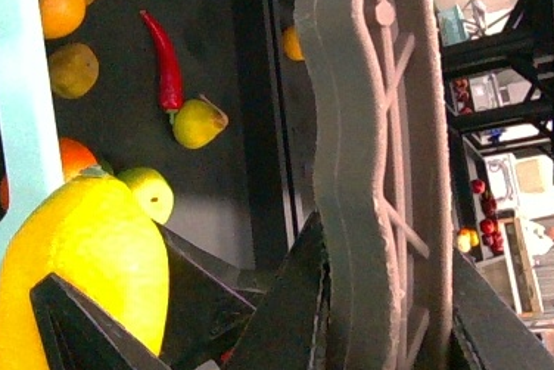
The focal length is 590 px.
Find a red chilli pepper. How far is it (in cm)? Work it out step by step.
Pixel: (161, 61)
Edge pixels: (155, 18), (174, 110)
Span in the image = √((174 - 155)² + (110 - 18)²) = 94 px
True span ≈ 13.8 cm
Depth = focal length × true span / span in the image = 590 × 13.8 / 94 = 86.6 cm
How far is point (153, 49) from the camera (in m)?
0.849
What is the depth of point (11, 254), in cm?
18.7
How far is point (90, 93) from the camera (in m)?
0.704
